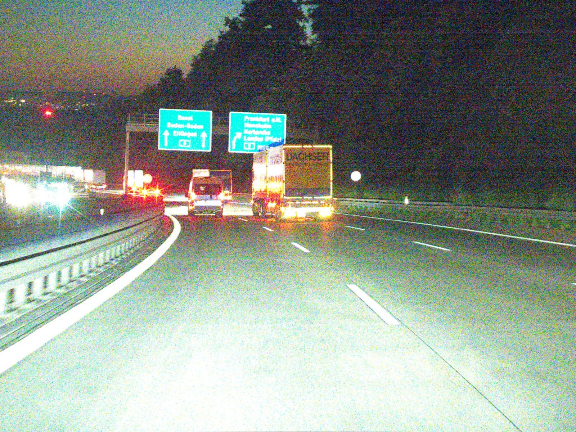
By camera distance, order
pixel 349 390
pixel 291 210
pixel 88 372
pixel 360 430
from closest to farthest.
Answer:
pixel 360 430, pixel 349 390, pixel 88 372, pixel 291 210

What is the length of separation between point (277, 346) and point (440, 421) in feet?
14.3

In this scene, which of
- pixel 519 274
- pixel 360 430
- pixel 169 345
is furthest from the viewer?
pixel 519 274

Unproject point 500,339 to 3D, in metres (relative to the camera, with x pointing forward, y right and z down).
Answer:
(13.04, 2.25, 1.30)

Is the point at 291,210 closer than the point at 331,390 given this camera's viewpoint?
No

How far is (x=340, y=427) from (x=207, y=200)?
67871 millimetres

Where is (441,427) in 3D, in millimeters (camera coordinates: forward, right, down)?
(8137, 1015, 1385)

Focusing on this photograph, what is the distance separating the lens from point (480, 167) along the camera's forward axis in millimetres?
72498

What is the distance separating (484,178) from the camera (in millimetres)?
71003

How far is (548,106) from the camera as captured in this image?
66278 mm

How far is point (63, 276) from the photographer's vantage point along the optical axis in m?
19.4

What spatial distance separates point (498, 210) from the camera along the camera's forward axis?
200 ft

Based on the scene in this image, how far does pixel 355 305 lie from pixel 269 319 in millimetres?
2232

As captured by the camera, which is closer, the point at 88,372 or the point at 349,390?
the point at 349,390

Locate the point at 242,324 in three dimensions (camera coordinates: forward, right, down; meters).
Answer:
(14.56, -0.53, 1.28)

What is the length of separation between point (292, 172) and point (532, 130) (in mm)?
15070

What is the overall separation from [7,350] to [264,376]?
3.28 metres

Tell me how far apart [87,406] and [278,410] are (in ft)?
4.60

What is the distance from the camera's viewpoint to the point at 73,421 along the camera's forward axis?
27.6 ft

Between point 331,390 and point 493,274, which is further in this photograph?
point 493,274

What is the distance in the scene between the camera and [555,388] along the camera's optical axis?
9.83 metres

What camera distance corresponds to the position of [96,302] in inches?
689

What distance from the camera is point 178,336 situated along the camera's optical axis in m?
13.5
